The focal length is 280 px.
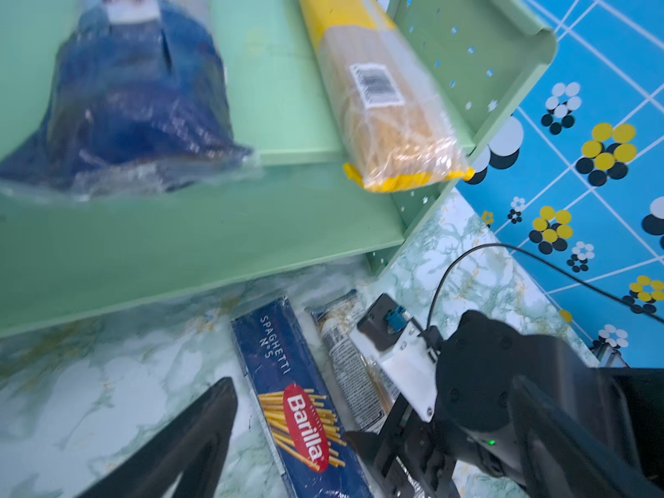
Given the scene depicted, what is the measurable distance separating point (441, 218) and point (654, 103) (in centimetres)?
36.2

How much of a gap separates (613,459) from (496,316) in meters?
0.499

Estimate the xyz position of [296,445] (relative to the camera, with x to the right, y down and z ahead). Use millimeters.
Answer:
(-34, 189, 305)

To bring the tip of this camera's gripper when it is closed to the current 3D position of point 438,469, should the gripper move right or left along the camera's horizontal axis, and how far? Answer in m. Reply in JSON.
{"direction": "right", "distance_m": 0.076}

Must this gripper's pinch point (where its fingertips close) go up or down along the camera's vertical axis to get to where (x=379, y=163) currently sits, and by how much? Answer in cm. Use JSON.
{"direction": "up", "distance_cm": 8.9}

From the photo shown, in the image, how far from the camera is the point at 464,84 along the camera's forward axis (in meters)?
0.229

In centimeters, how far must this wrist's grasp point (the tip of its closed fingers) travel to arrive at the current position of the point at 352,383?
27.7

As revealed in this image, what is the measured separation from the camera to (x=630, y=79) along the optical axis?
361 mm

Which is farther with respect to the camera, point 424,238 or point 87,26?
point 424,238

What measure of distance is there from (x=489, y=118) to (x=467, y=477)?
0.411 m

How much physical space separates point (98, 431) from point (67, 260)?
0.167 meters

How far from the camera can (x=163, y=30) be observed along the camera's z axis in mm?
127

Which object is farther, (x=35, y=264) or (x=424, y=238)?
(x=424, y=238)

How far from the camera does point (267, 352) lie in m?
0.343

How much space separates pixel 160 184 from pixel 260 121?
0.244 ft

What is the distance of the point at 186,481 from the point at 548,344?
15.5 centimetres

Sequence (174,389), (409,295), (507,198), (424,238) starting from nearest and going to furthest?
1. (174,389)
2. (409,295)
3. (424,238)
4. (507,198)

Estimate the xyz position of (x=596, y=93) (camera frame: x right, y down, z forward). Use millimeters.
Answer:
(445, -245, 403)

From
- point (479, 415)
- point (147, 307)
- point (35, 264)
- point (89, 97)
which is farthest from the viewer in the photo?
point (147, 307)

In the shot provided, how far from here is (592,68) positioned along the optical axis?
39.7 cm

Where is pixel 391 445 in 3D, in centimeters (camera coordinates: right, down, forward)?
(5.0, 14.8, 22.9)

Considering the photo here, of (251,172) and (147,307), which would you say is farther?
(147,307)

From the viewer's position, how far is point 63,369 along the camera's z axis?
32.9 centimetres

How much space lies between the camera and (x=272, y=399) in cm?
32.2

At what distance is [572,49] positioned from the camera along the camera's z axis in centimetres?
41.2

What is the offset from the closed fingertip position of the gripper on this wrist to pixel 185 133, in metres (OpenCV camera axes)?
(-0.066, -0.086, 0.013)

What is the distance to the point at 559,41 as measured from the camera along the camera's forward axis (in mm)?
423
